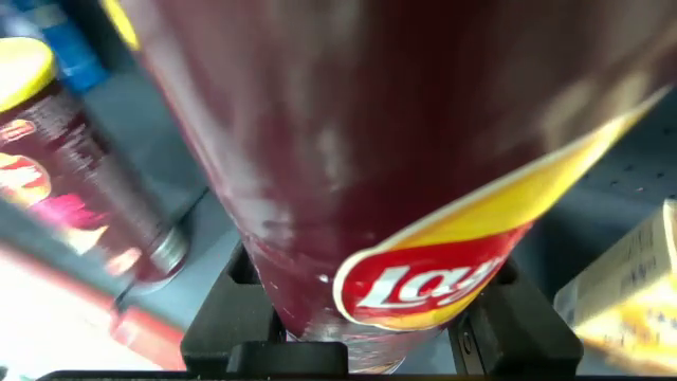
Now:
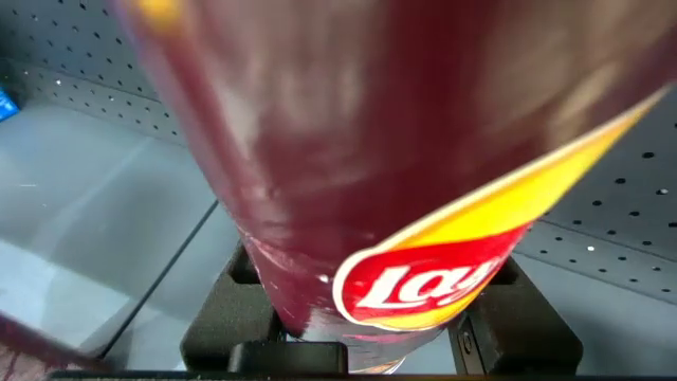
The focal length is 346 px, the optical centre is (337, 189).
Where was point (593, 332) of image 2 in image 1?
[555, 215]
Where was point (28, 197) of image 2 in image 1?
[121, 132]
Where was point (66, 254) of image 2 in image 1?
[150, 167]
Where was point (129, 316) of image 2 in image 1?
[197, 203]
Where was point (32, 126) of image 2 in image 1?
[118, 85]
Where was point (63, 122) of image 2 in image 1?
[140, 81]
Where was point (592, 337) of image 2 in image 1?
[554, 218]
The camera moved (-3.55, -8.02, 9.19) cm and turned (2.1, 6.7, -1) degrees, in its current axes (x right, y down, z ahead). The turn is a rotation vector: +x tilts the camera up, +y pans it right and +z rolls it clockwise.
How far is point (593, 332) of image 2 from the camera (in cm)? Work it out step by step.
In image 1: (555, 215)
Lens distortion: small
With the camera's turn undone = (555, 215) rotated by (-2.1, -6.7, 1) degrees = (502, 229)
Parallax in y = 229 - 332 = -103 px
Pixels from centre = 229 - 189 = 40 px
Depth = (focal length * move down - pixels from centre * move ahead) / parallax = (346 * (-8.02) - 40 * 9.19) / (-103) = (-2774.92 - 367.6) / (-103) = -3142.52 / (-103) = 30.5 cm
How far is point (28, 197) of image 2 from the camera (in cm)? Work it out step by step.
In image 1: (121, 132)
Lens distortion: small
With the camera's turn undone = (121, 132) rotated by (-2.1, -6.7, 1) degrees = (63, 136)
Parallax in y = 136 - 197 = -61 px
Pixels from centre = 136 - 189 = -53 px
Depth = (focal length * move down - pixels from centre * move ahead) / parallax = (346 * (-8.02) - (-53) * 9.19) / (-61) = (-2774.92 - (-487.07)) / (-61) = -2287.85 / (-61) = 37.5 cm
